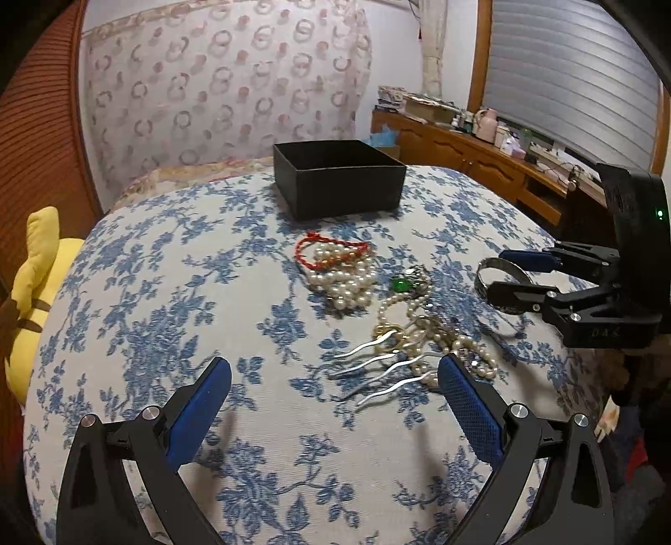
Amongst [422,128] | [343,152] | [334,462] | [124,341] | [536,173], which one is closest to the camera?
[334,462]

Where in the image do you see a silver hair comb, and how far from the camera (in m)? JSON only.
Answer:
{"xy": [394, 366], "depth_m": 0.151}

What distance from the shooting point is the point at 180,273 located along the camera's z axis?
19.7cm

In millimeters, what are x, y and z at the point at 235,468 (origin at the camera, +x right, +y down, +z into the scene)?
(-50, 92, 99)

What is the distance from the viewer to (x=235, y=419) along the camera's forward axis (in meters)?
0.118

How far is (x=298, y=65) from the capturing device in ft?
4.760

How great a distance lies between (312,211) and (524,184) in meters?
1.341

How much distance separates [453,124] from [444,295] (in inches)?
74.49

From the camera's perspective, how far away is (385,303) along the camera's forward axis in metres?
0.188

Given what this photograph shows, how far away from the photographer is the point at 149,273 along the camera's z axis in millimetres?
193

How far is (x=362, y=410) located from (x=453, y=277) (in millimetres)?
147

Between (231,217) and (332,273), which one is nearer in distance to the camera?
(332,273)

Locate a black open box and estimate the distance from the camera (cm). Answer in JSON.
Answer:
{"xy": [340, 178], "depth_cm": 24.4}

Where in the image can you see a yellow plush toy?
(38, 289)

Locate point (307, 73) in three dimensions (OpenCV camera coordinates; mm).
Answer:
(-224, -1674, 1521)

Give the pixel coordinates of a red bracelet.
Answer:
(331, 247)

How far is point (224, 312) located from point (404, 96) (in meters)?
2.144

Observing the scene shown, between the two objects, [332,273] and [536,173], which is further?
[536,173]

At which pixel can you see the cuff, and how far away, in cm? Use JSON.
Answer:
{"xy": [482, 283], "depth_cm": 17.3}

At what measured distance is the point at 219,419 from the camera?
4.60 inches

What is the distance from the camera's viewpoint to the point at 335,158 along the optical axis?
348 millimetres

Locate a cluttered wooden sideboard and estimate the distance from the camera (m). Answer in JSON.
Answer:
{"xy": [482, 155], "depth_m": 1.189}

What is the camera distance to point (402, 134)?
1.730 m
